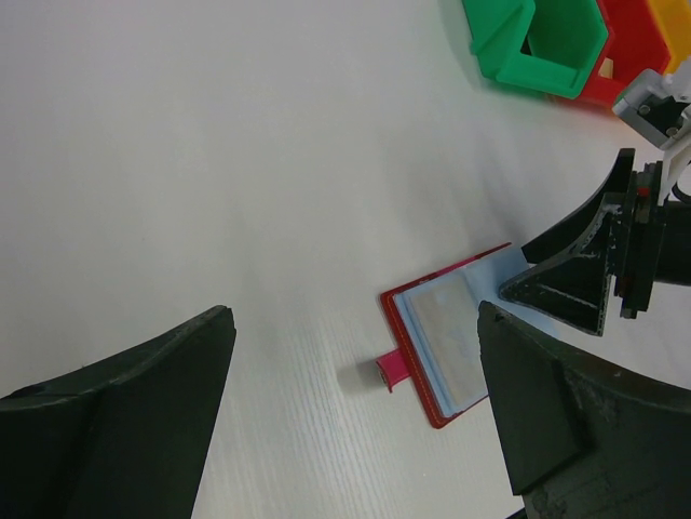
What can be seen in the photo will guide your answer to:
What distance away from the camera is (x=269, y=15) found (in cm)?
34.8

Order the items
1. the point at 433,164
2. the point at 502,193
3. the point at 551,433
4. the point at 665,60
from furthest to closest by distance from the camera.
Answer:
the point at 665,60 → the point at 502,193 → the point at 433,164 → the point at 551,433

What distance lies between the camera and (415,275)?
0.332 meters

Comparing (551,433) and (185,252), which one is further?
(185,252)

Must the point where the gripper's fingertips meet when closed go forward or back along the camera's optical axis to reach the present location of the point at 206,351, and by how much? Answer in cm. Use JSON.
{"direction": "back", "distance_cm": 2.7}

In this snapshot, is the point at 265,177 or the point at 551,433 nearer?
the point at 551,433

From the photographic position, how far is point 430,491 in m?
0.284

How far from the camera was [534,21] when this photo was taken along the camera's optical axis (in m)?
0.516

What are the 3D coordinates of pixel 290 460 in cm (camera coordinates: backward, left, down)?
(-25.1, 3.6, 12.0)

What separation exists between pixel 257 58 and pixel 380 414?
0.925ft

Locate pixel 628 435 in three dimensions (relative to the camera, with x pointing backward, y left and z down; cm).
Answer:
(-6.6, -4.4, 2.8)

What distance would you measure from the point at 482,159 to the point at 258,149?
221 millimetres

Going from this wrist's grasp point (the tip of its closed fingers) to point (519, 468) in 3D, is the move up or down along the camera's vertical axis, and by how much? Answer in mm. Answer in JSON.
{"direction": "down", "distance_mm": 35}

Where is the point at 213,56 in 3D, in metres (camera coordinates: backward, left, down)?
(-0.312, 0.103, -0.152)

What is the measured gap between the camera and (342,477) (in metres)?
0.262

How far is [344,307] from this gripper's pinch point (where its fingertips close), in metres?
0.149

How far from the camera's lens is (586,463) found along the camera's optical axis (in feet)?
0.254

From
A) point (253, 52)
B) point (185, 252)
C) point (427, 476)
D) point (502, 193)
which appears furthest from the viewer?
point (502, 193)

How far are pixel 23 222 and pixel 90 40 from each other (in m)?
0.133

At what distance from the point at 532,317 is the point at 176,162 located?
309 millimetres

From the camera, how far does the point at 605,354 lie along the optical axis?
15.94 inches

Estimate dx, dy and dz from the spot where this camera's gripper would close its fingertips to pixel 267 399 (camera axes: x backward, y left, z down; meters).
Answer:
(-0.107, 0.052, 0.065)

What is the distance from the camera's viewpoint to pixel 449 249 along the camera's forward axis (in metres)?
0.356

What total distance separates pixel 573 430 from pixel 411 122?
34.0 cm

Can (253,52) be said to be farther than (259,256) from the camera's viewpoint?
Yes

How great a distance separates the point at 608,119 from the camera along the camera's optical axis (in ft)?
1.789

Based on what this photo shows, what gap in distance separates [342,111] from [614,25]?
0.448 meters
